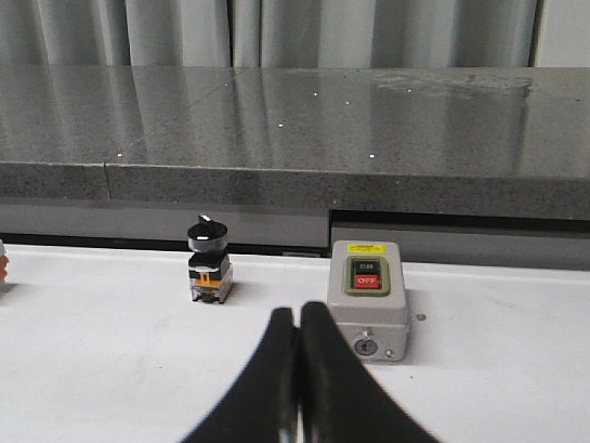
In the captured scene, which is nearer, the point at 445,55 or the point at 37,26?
the point at 445,55

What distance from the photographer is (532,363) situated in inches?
15.62

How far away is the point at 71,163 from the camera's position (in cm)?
53.2

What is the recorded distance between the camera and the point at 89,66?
3.490 ft

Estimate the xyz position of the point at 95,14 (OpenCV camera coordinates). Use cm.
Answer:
(-42.2, -43.8, 112.1)

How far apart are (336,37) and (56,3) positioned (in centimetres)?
59.1

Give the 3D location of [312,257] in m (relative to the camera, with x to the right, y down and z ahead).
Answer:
(0.018, 0.037, 0.557)

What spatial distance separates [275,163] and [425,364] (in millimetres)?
236

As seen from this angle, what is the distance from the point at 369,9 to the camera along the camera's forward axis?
103.1 cm

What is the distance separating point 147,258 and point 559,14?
2.882 feet

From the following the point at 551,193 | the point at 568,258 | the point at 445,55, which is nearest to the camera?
the point at 551,193

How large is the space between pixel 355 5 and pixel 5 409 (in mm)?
936

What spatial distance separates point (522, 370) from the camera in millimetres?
390

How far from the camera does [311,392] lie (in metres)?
0.085

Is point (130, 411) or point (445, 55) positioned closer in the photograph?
point (130, 411)

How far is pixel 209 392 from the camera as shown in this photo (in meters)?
0.376

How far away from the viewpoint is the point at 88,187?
53.7cm

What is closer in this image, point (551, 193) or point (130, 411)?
point (130, 411)

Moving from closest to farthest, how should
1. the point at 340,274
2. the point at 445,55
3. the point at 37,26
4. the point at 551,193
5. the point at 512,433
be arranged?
the point at 512,433, the point at 340,274, the point at 551,193, the point at 445,55, the point at 37,26

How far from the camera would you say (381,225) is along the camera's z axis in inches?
20.72

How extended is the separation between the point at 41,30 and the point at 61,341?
3.148 feet

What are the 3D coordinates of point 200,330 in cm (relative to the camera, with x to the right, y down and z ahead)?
(-7.7, 8.9, 43.9)

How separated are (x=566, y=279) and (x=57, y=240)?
51.9 centimetres
